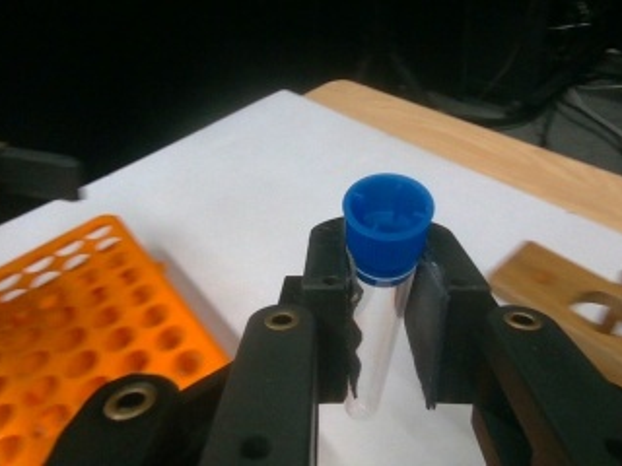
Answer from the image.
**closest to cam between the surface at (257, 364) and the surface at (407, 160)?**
surface at (257, 364)

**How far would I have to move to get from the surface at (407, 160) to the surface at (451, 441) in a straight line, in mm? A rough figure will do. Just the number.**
268

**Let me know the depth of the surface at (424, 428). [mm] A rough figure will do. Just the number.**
229

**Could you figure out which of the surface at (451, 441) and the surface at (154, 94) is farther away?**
surface at (154, 94)

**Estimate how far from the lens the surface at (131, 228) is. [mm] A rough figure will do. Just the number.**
412

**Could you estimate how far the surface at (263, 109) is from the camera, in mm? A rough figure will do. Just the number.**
547

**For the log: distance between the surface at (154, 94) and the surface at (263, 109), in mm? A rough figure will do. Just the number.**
568

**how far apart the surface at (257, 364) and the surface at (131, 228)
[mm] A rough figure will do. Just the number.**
392

